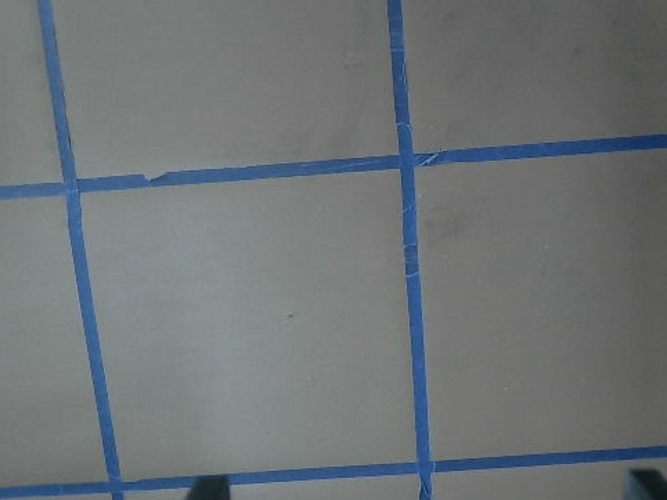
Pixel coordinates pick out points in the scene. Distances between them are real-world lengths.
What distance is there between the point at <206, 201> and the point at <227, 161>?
About 3.3 centimeters
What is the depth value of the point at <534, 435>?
About 49.1 centimeters
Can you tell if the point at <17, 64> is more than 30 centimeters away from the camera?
Yes
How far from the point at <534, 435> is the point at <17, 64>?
About 47.1 centimeters
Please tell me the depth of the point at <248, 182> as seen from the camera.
About 47.5 centimeters
